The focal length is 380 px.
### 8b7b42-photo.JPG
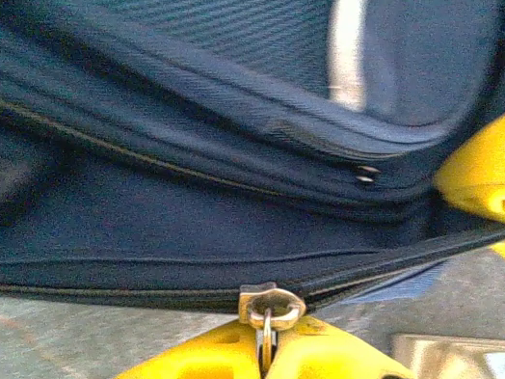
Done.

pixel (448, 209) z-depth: 13 cm
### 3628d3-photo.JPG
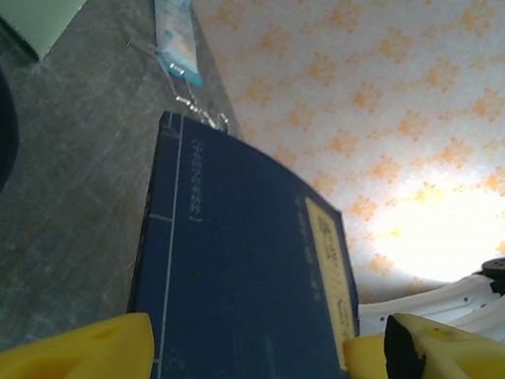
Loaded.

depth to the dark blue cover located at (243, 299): 12 cm
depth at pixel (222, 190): 15 cm
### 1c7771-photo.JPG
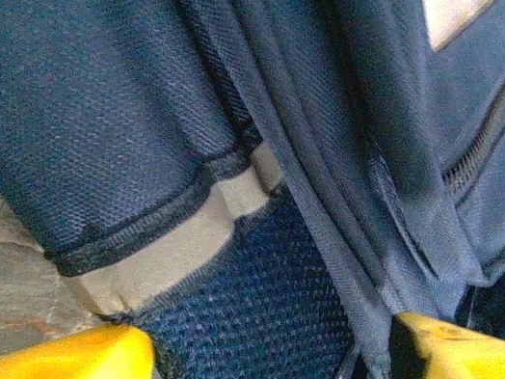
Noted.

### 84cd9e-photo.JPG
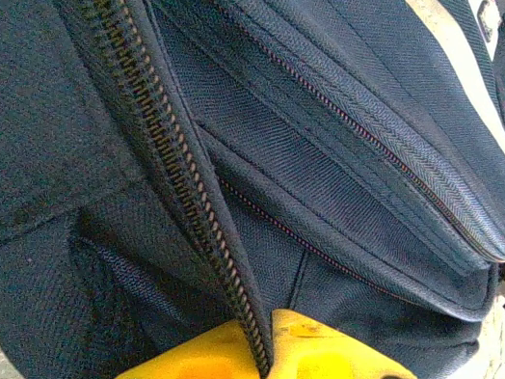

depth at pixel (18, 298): 8 cm
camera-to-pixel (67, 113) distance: 8 cm
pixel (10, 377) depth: 14 cm
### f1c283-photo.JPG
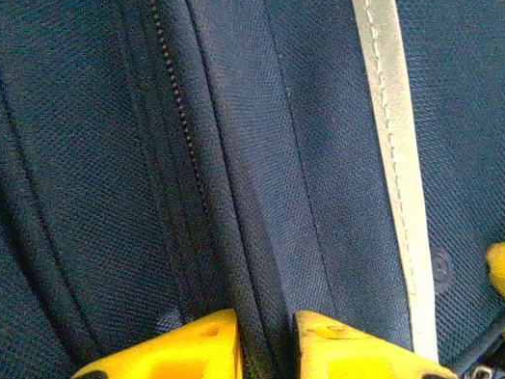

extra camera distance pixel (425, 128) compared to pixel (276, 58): 2 cm
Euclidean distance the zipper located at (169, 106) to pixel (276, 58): 4 cm
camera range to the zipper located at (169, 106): 8 cm
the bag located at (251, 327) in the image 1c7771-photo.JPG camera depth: 9 cm
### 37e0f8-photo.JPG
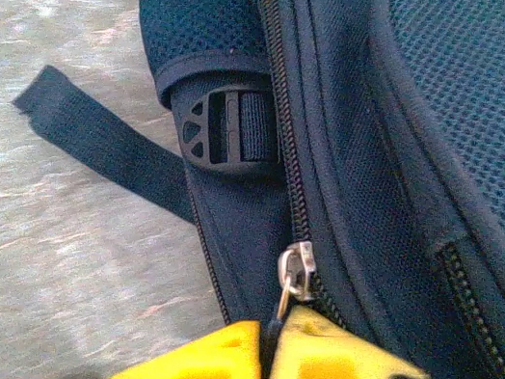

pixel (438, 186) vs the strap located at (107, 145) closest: pixel (438, 186)
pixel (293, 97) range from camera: 9 cm
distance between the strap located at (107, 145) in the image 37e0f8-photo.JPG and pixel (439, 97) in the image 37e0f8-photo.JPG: 14 cm
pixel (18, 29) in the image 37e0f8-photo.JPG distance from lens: 19 cm
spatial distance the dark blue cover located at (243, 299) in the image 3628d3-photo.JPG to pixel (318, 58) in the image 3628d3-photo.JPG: 61 cm
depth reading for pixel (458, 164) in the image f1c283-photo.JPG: 13 cm
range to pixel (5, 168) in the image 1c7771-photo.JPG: 7 cm
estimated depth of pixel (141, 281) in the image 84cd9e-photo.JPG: 9 cm
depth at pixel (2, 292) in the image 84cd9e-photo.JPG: 8 cm
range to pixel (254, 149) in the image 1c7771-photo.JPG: 9 cm
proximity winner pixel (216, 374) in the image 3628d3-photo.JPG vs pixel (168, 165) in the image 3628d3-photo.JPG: pixel (216, 374) in the image 3628d3-photo.JPG
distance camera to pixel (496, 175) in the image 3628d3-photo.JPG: 66 cm
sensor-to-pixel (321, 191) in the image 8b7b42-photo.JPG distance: 13 cm
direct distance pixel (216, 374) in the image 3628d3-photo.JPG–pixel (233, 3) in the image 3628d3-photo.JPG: 67 cm
